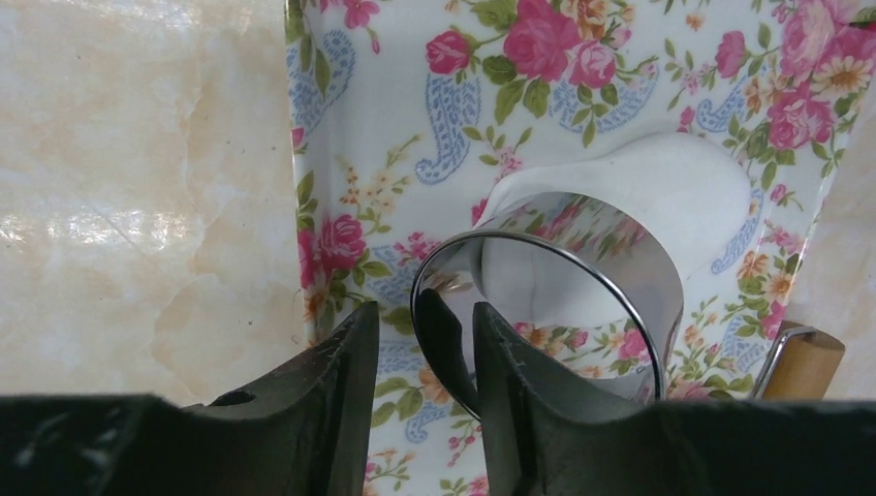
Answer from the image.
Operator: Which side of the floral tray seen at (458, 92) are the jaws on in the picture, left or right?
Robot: left
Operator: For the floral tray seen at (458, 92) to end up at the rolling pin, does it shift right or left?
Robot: right
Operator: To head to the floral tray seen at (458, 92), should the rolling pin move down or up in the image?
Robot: up
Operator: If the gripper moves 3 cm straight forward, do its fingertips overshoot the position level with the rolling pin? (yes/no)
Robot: yes
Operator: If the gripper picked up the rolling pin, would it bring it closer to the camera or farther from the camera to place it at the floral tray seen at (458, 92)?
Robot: closer
